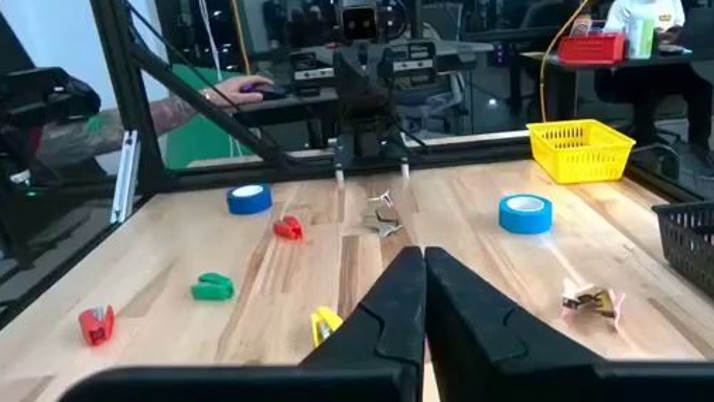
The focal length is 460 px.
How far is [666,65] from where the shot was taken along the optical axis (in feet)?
8.032

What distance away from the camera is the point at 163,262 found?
53.9 cm

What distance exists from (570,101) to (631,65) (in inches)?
14.72

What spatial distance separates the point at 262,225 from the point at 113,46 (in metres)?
0.340

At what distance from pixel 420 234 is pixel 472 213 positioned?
8.5 centimetres

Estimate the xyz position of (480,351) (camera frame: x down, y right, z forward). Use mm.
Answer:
(21, 17, 63)

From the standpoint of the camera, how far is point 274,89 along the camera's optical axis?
1180 millimetres

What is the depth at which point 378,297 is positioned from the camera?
3.11 inches

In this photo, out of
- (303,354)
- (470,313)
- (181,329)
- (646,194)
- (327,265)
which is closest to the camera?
(470,313)

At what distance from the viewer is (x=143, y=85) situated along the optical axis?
708 mm

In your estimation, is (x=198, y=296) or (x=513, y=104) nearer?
(x=198, y=296)

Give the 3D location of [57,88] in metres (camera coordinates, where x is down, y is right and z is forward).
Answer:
(-0.191, -0.507, 0.797)

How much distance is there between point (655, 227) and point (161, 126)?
2.441 ft

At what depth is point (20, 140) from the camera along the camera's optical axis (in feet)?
2.537

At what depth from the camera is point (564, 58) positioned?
228.8 centimetres

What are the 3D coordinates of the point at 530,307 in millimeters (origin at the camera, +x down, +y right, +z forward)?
(92, 150, 390)

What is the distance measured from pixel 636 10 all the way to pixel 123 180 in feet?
8.013

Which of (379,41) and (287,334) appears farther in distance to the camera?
(379,41)

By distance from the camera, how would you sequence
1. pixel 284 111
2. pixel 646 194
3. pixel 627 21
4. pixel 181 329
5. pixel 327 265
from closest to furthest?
pixel 181 329
pixel 327 265
pixel 646 194
pixel 284 111
pixel 627 21

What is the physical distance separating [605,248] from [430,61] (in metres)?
0.300

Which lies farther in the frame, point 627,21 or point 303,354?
point 627,21

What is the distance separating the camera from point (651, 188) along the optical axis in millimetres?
583

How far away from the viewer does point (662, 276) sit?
406 millimetres
